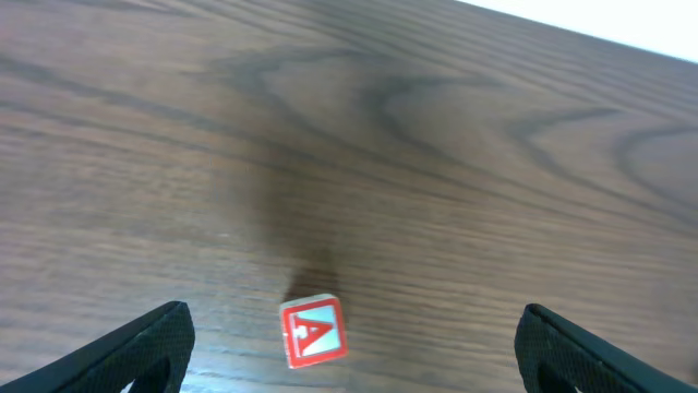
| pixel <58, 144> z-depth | 20.0 cm |
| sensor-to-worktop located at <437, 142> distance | 24.9 cm |
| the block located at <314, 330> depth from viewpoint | 17.9 cm |
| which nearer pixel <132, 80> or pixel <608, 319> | Pixel <132, 80> |
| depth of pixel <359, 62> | 24.9 cm |
